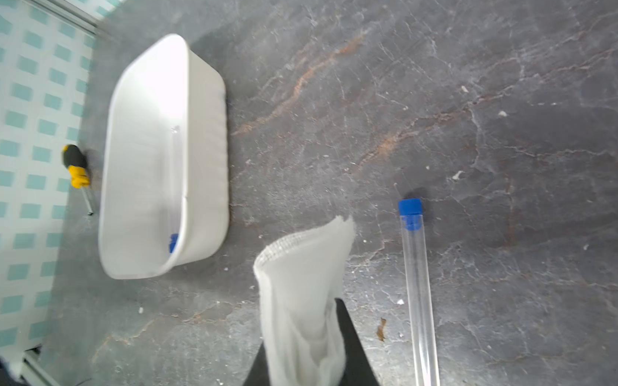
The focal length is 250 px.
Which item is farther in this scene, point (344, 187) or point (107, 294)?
point (107, 294)

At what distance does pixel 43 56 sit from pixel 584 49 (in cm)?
92.7

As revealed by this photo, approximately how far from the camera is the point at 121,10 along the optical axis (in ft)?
1.741

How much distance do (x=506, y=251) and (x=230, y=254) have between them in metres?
0.245

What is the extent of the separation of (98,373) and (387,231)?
481mm

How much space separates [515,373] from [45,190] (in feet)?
2.799

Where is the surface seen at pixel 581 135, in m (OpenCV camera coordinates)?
(0.164, -0.032, 0.149)

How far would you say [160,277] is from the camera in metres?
0.338

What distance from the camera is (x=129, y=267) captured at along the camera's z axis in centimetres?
28.6

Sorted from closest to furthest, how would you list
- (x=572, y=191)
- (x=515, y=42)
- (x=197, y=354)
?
(x=572, y=191), (x=515, y=42), (x=197, y=354)

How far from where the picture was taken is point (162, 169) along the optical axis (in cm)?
35.6

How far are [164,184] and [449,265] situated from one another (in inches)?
13.95

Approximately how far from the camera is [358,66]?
226mm

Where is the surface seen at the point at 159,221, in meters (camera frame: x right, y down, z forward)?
(-0.206, 0.036, 0.342)

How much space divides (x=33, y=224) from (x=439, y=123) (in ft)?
2.676

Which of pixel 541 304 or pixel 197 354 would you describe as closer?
pixel 541 304

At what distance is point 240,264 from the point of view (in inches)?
10.64

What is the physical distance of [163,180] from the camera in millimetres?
353

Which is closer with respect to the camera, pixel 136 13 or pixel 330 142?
pixel 330 142

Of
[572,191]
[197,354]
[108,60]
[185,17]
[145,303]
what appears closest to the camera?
[572,191]

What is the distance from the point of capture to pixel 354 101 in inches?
8.84

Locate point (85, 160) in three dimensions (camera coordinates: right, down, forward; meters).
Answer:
(-0.471, -0.065, 0.517)

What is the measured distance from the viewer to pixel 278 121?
266mm
